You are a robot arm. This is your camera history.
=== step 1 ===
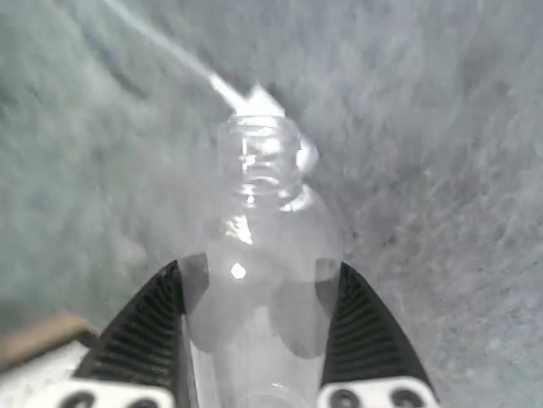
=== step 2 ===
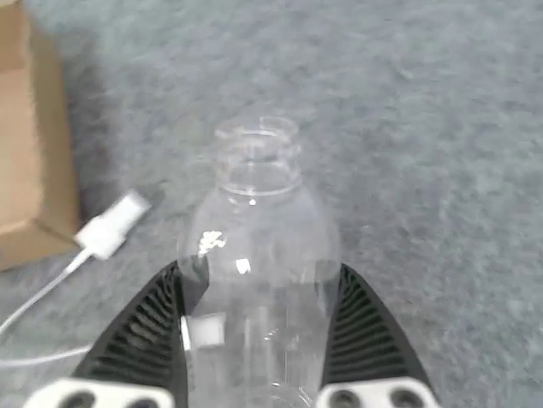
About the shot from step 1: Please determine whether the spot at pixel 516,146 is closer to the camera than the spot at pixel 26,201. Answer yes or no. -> no
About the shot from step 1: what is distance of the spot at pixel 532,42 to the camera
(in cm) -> 21.1 centimetres
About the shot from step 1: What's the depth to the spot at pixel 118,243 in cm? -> 20.1 centimetres
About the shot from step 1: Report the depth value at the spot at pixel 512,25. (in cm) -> 20.8 centimetres
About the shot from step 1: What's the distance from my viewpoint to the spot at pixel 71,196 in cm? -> 19.3 centimetres
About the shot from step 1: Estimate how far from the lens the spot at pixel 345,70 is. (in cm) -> 20.4 centimetres
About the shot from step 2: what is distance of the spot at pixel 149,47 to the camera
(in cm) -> 31.8 centimetres
